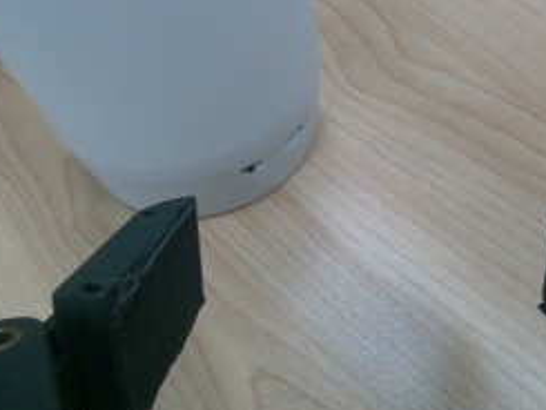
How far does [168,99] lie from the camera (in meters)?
0.11

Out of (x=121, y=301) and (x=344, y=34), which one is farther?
(x=344, y=34)

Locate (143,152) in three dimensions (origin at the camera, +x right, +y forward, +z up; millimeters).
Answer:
(-33, 128, 13)

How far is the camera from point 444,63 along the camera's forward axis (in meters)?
0.18

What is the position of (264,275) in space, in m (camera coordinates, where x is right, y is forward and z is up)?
(-0.002, 0.146, -0.021)

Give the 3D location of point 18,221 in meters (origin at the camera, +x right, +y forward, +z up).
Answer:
(-0.080, 0.164, -0.005)

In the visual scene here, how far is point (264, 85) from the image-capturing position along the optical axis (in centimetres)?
12.3

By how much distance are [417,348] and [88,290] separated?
0.310 feet

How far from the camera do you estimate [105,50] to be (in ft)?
0.33

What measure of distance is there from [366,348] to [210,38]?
0.09 m

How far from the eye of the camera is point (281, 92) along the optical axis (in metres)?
0.13

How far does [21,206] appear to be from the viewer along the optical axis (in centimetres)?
16.6

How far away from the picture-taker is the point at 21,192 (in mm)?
169

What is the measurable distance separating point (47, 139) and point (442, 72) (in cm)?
14.5

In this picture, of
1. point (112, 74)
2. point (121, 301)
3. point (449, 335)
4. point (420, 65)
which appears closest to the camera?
point (121, 301)

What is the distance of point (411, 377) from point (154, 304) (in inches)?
3.23

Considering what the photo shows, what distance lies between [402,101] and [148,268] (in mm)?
127

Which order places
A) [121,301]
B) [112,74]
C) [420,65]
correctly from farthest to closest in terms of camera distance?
[420,65] > [112,74] > [121,301]

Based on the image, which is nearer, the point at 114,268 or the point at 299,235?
the point at 114,268

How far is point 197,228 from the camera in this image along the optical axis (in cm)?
9.2

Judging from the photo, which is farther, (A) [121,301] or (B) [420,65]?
(B) [420,65]

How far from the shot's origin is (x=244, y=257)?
0.15 metres

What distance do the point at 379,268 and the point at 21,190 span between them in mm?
120
